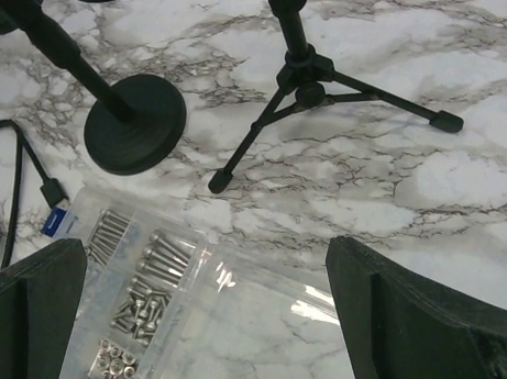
the tripod mount near (304,74) ahead of fingertips along the gripper's pointing direction: 188mm
side shift to align with the tripod mount near (304,74): right by 67mm
